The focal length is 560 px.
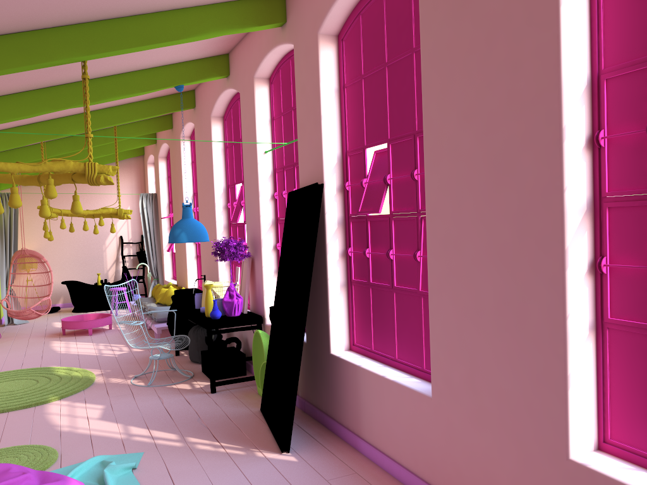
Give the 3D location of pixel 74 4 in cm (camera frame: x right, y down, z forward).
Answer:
(-190, -187, 428)

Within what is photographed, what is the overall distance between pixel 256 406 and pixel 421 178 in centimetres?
314

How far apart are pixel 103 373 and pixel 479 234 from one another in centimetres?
595

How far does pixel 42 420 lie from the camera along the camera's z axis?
5.63m

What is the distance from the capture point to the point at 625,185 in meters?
2.55

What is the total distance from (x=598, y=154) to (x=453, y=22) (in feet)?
3.85

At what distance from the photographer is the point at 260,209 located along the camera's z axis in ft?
21.5

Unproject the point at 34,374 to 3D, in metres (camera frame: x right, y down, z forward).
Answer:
(-3.75, 1.63, 7.27)

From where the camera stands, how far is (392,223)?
171 inches

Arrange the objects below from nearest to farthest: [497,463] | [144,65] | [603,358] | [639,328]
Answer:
[639,328] < [603,358] < [497,463] < [144,65]

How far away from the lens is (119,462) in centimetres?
453

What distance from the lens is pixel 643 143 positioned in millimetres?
2464

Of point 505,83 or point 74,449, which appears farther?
point 74,449

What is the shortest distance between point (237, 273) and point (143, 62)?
10.2ft

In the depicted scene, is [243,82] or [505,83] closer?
[505,83]

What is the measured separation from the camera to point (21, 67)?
4545mm

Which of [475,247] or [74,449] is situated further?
[74,449]

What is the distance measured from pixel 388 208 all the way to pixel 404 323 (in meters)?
7.81

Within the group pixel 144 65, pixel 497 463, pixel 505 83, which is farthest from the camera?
pixel 144 65

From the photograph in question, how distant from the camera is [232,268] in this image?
847cm

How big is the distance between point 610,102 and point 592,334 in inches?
43.2

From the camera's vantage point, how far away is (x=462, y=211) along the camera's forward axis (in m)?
3.26

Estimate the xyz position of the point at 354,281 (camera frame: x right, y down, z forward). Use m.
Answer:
(0.27, 0.29, 4.98)
